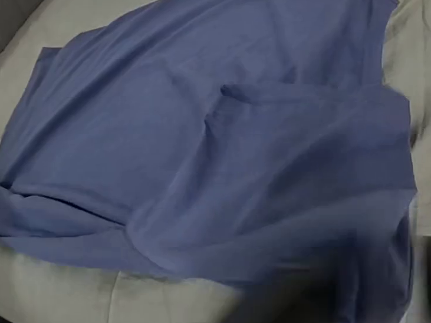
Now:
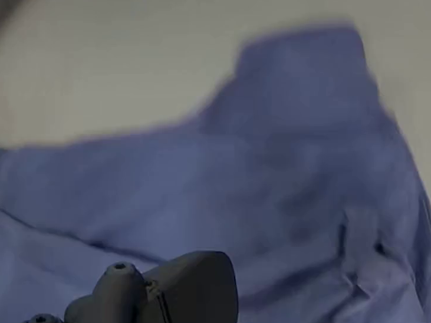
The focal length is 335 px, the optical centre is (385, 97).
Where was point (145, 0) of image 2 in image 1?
out of view
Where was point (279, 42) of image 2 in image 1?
out of view
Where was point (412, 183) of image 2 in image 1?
out of view
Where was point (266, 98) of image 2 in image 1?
out of view
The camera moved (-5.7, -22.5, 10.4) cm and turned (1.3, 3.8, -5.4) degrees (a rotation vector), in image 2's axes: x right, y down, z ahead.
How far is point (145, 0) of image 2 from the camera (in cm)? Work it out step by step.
Same point in image 1: out of view, so can't triangulate
Depth: about 50.4 cm
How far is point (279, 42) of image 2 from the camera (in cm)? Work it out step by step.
Same point in image 1: out of view, so can't triangulate
Depth: about 39.7 cm
